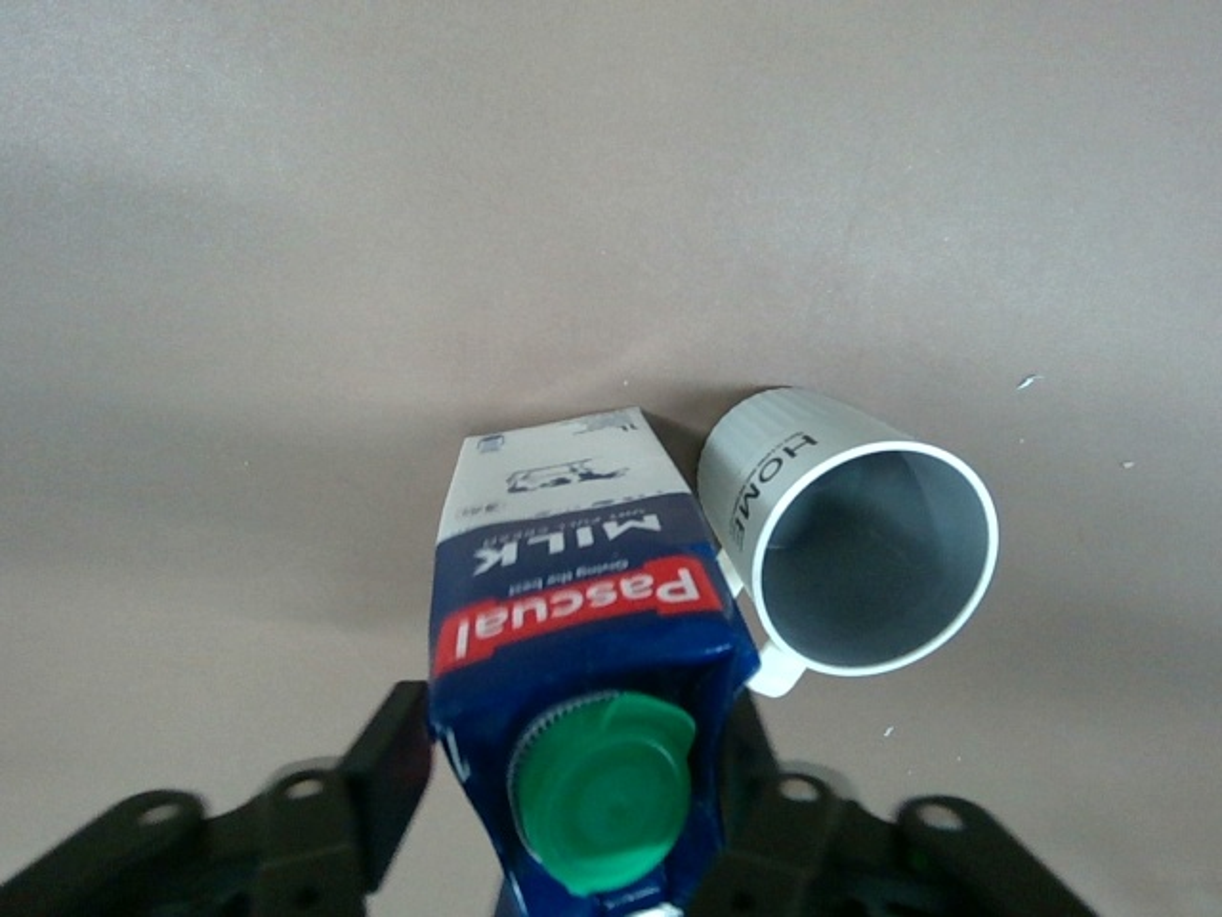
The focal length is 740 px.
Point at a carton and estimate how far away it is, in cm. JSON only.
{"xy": [573, 574], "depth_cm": 16.2}
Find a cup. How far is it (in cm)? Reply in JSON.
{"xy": [860, 554], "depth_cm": 28.9}
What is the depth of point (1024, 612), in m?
0.355
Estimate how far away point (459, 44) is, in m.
0.258
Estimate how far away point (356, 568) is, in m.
0.308
